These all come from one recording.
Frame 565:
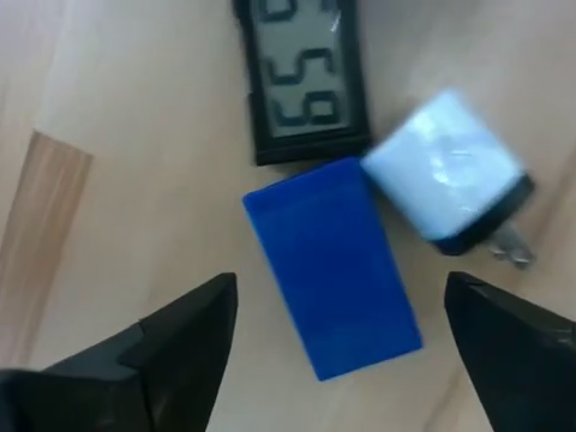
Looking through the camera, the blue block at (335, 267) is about 109 millimeters away.
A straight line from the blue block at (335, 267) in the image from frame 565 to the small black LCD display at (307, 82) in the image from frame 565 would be 53 millimeters long.
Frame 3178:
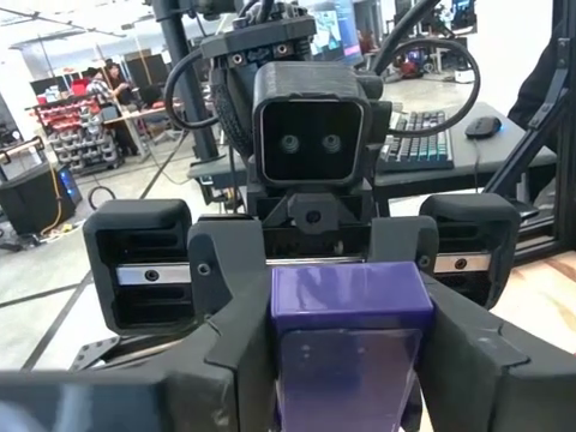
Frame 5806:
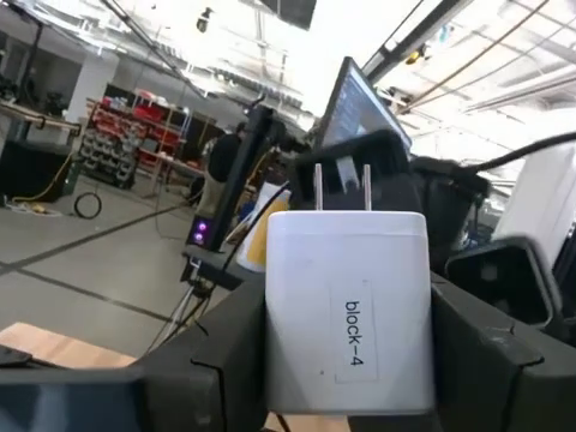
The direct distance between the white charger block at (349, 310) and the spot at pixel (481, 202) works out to 213 millimeters.
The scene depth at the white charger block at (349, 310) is 85 millimeters.
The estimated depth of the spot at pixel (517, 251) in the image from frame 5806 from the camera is 184 millimeters.
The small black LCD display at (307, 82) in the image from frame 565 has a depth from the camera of 110 millimeters.
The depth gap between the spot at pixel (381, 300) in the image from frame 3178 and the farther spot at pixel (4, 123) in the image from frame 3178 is 4200 millimeters.
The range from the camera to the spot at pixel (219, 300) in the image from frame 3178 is 156 millimeters.
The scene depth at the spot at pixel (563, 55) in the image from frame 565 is 109 millimeters.
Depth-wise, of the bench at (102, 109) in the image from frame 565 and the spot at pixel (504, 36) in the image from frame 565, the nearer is the spot at pixel (504, 36) in the image from frame 565.
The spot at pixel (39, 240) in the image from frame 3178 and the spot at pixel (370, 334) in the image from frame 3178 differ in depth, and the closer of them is the spot at pixel (370, 334) in the image from frame 3178.
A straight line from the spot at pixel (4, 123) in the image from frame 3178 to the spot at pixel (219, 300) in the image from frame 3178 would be 5195 millimeters long.
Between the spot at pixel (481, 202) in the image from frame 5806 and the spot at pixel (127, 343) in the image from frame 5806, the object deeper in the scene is the spot at pixel (127, 343) in the image from frame 5806.
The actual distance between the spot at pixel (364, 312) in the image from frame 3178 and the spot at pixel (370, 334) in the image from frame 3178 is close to 6 millimeters.
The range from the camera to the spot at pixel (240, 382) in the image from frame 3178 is 61 millimeters.
